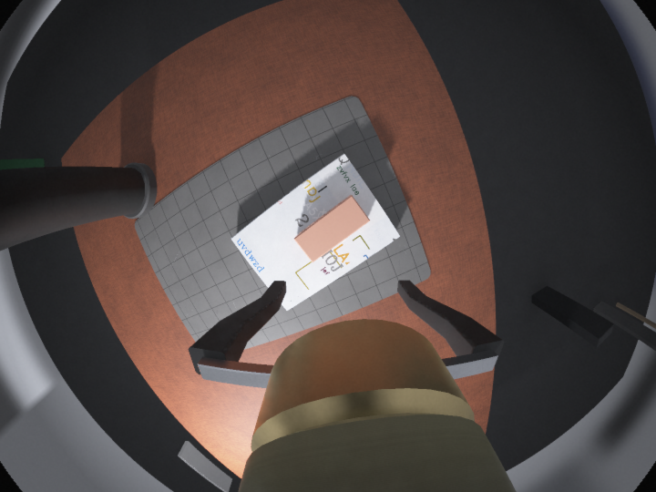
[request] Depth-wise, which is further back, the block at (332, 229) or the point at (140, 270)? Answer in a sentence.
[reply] I'd go with the point at (140, 270).
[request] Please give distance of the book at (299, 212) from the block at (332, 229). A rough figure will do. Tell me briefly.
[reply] About 5 centimetres, straight-line.
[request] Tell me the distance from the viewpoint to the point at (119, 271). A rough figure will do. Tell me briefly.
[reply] Maybe 34 centimetres.
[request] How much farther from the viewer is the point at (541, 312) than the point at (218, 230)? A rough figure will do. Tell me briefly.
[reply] Roughly 90 centimetres farther from the camera.
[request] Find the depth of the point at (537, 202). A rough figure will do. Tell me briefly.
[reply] 106 centimetres from the camera.
